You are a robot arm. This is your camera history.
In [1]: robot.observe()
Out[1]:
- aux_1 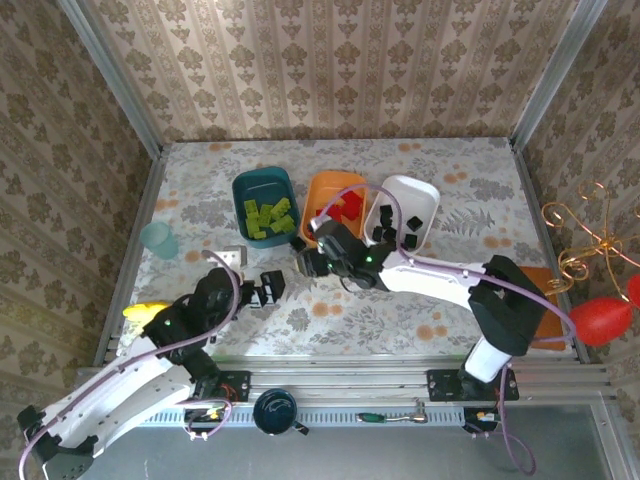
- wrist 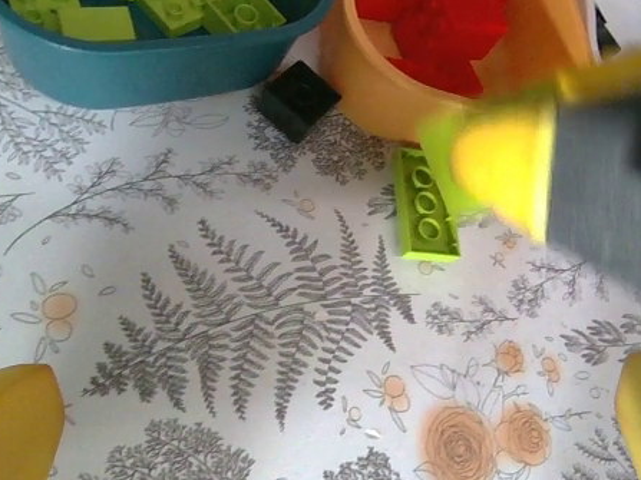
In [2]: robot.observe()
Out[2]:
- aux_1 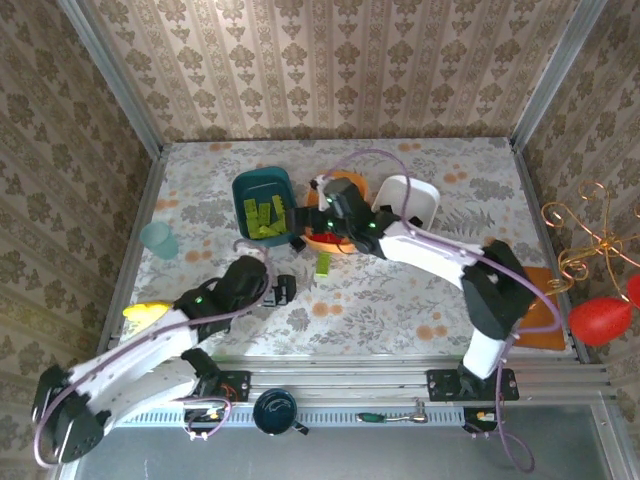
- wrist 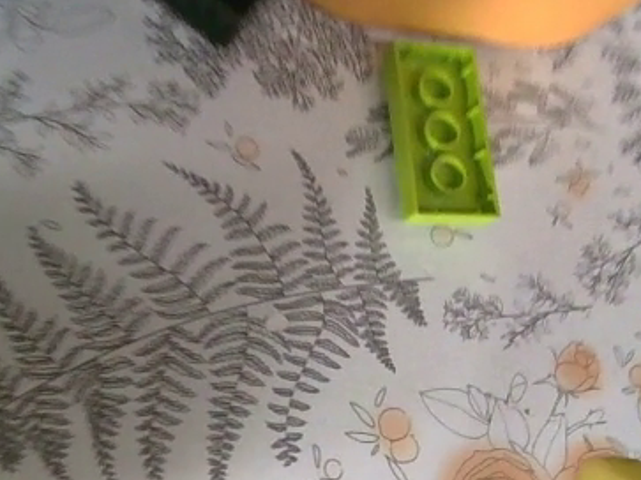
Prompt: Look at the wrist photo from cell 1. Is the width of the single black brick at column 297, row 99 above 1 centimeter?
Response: yes

